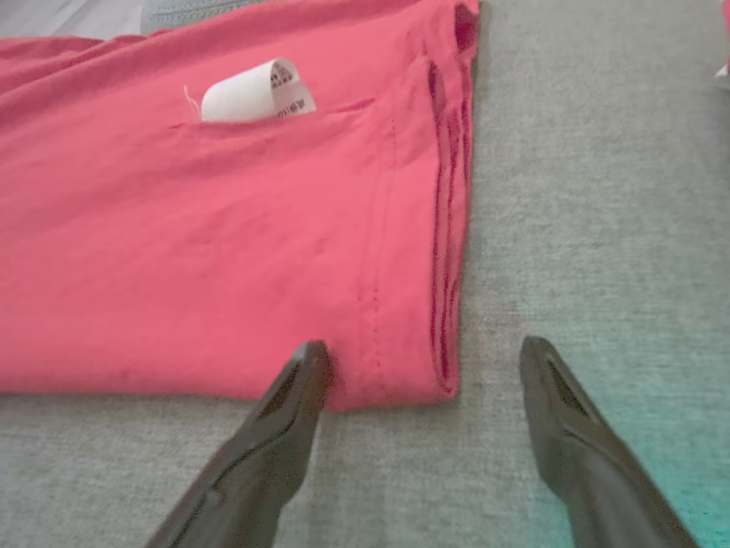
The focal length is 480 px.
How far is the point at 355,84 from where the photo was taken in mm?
174

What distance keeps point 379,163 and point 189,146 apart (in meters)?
0.069

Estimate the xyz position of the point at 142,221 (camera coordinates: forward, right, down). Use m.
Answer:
(0.154, -0.066, -0.015)

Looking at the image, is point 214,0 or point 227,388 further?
point 214,0

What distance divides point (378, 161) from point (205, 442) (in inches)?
3.35

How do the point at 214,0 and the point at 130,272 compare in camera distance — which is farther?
the point at 214,0

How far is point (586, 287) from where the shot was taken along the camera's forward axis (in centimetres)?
10.6

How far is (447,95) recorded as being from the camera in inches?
5.99

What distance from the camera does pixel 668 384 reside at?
8.8 cm

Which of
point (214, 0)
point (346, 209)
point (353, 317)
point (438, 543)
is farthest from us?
point (214, 0)

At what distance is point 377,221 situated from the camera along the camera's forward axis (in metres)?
0.121

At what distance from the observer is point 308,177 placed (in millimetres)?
147

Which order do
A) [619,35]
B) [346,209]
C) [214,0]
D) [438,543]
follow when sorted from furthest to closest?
[214,0]
[619,35]
[346,209]
[438,543]

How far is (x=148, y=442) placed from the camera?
10.9 cm

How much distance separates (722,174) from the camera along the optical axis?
0.385 feet

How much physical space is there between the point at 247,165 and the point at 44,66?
169mm

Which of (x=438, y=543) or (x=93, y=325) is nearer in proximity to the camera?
(x=438, y=543)

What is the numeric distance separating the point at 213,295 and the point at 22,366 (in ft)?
0.163

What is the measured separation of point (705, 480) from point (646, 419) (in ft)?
0.046

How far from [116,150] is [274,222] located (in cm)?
8.0

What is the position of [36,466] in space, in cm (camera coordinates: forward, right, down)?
(11.3, -7.5, 4.4)

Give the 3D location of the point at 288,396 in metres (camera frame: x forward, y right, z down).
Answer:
(0.090, -0.014, 0.023)

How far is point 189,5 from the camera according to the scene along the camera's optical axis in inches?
17.23
